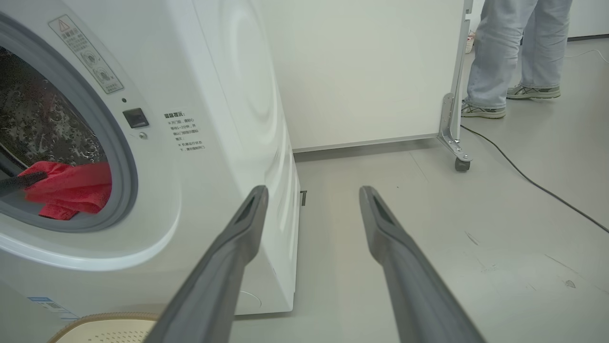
Distance from camera: which is greater, pixel (138, 304) or pixel (92, 228)?
Pixel (138, 304)
Distance from pixel (138, 304) to pixel (92, 228)? Measure in mm. No need to be exact.
202 mm
Depth reading at pixel (491, 131)? Measure in mm. No need to be exact.
976 mm
Of pixel (395, 155) and pixel (106, 24), which has the smaller depth?
Pixel (106, 24)
Which of these two is further from the camera: pixel (231, 59), pixel (252, 235)?
Pixel (231, 59)
Measure how far pixel (395, 155) and pixel (106, 24) are from each other. Measure in mm. No need to be exact.
916 mm
